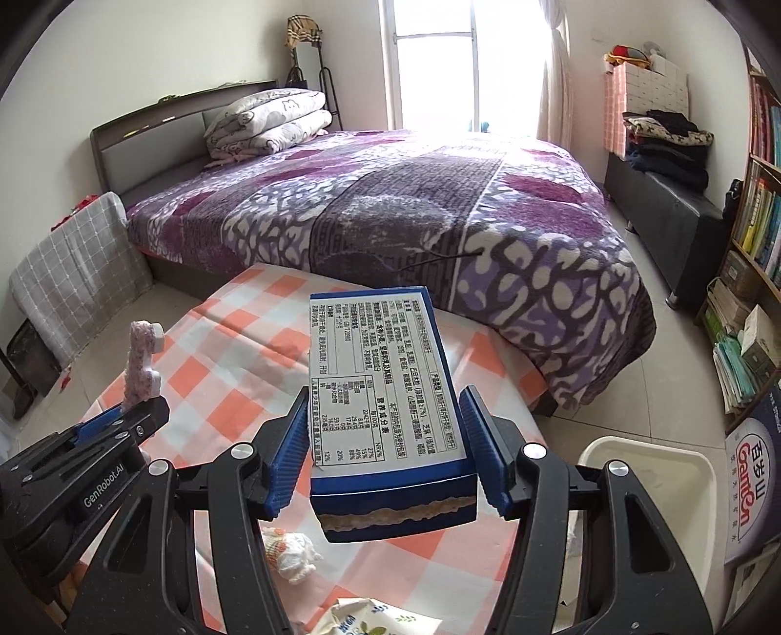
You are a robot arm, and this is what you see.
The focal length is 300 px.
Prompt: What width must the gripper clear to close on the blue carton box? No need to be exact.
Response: about 6 cm

